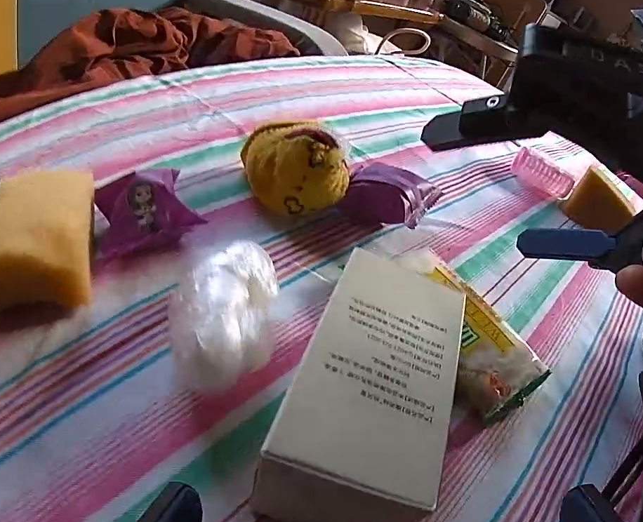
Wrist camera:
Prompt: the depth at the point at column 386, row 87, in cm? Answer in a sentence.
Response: Seen from the camera, the point at column 386, row 87 lies at a depth of 50.2cm.

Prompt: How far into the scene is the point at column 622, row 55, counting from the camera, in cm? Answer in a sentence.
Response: The point at column 622, row 55 appears at a camera distance of 10.1cm.

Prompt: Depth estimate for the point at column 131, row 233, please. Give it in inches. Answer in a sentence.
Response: From the lens, the point at column 131, row 233 is about 8.0in away.

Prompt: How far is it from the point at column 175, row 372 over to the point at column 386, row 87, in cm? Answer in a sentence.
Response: The point at column 175, row 372 and the point at column 386, row 87 are 44.2cm apart.

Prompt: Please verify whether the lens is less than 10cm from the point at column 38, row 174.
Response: no

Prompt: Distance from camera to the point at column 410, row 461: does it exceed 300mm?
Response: no

